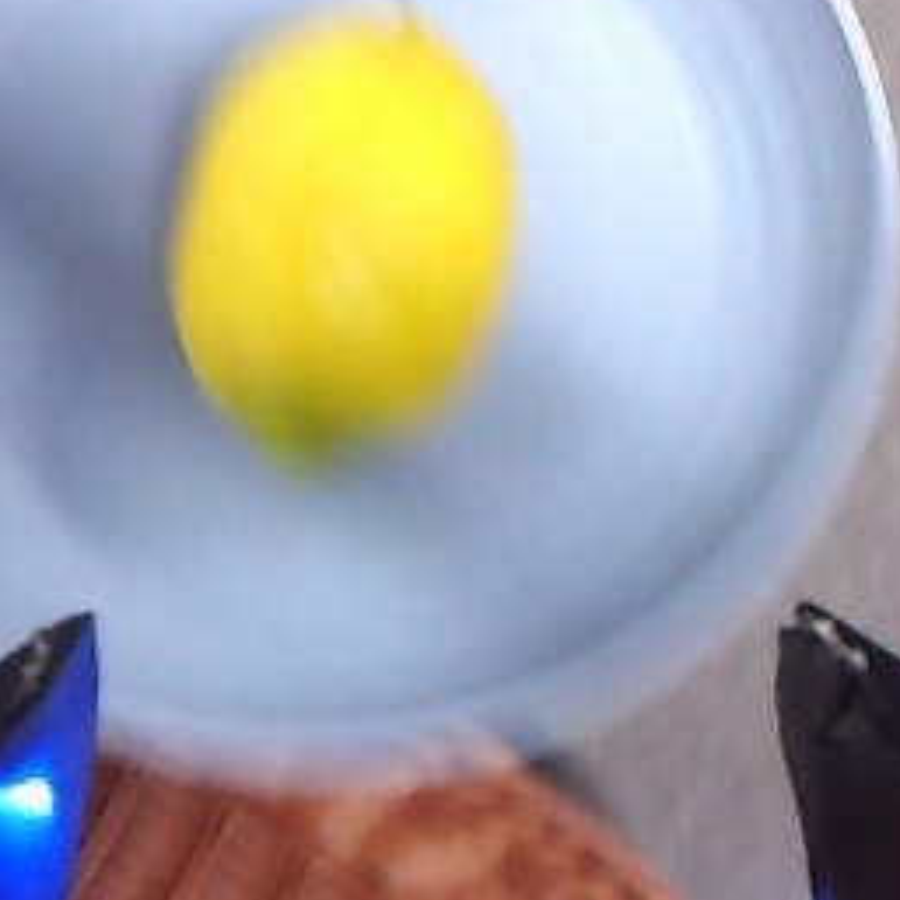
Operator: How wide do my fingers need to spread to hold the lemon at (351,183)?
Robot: 5.5cm
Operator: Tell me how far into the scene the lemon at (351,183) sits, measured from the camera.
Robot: 24.4cm
